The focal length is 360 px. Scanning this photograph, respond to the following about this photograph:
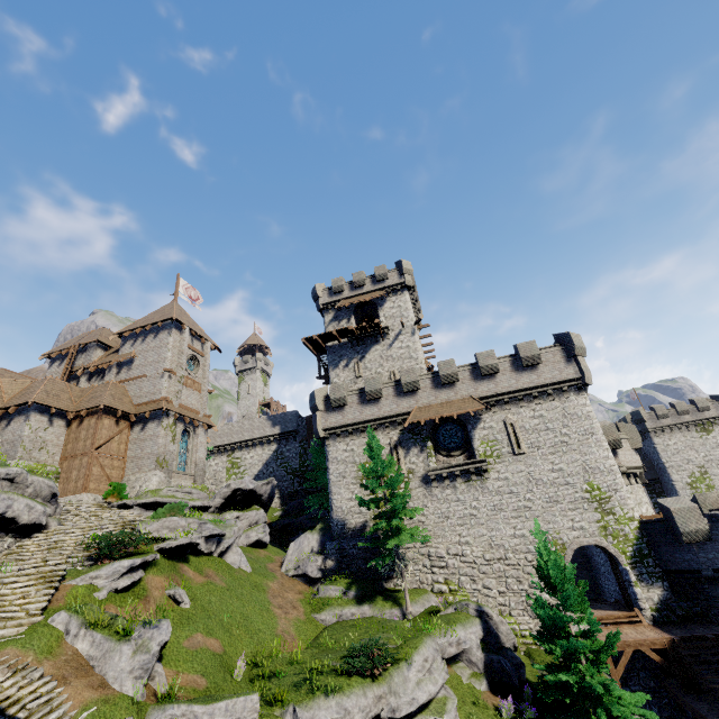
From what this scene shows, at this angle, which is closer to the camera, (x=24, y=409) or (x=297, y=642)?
(x=297, y=642)

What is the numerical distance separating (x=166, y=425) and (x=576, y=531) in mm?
31373

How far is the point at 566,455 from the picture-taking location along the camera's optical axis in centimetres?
2405

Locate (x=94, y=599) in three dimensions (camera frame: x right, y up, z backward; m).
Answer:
(-9.84, -8.92, -13.37)

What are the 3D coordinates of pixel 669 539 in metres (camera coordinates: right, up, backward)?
(17.64, -10.27, -20.48)

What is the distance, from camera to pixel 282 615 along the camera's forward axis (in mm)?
19422

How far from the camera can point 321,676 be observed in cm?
1383

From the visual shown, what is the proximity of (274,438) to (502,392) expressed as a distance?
95.4 ft

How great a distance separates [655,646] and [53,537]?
2970 cm

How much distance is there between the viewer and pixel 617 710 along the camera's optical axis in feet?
41.0

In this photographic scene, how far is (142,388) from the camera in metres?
32.2

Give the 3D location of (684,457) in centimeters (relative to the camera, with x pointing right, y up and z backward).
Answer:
(4388, -1326, -4850)

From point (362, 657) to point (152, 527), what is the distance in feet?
38.8

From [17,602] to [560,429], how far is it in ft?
93.5

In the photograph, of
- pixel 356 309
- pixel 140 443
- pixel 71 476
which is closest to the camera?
pixel 71 476

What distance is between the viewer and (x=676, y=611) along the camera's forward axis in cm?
1941

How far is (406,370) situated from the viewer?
28.6 meters

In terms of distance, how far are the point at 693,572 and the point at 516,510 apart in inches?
354

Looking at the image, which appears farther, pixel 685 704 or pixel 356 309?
pixel 356 309

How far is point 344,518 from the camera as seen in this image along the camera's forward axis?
2627 centimetres

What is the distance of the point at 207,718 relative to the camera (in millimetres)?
10508

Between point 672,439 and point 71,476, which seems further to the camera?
point 672,439

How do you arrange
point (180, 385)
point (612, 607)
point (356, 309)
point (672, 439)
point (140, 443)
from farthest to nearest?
point (672, 439) → point (356, 309) → point (180, 385) → point (140, 443) → point (612, 607)
